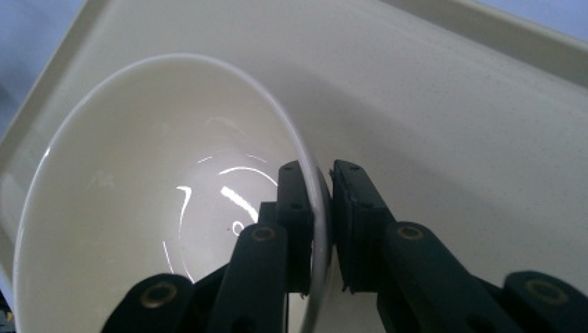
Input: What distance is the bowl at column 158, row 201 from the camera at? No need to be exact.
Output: About 160 mm from the camera.
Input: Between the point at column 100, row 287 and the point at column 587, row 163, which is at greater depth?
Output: The point at column 100, row 287, it's more distant.
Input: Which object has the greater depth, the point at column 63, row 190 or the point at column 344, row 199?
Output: The farther one is the point at column 63, row 190.
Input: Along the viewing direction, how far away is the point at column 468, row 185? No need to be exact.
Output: About 122 mm.
